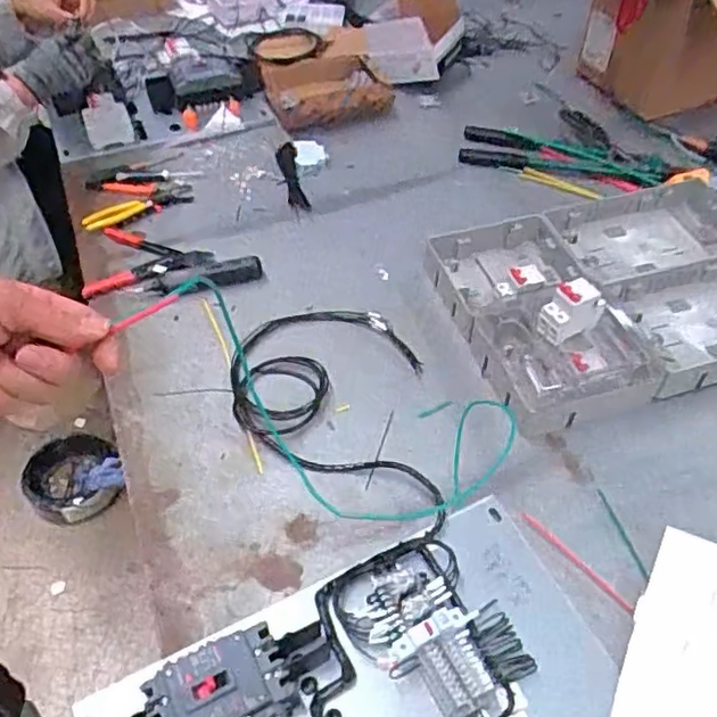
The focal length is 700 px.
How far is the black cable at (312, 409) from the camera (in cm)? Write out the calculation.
Edge pixels: (230, 384), (443, 499)
True span across the view: about 32.1 cm
Apparent span = sqrt((443 - 230)^2 + (499 - 384)^2) = 242 px
Depth = focal length * true span / apparent span = 700 * 32.1 / 242 = 92.9 cm
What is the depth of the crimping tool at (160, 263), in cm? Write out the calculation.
Edge pixels: (81, 291), (214, 255)
True span across the view: about 21.1 cm
Apparent span = sqrt((214 - 81)^2 + (291 - 255)^2) = 138 px
Depth = focal length * true span / apparent span = 700 * 21.1 / 138 = 107.0 cm
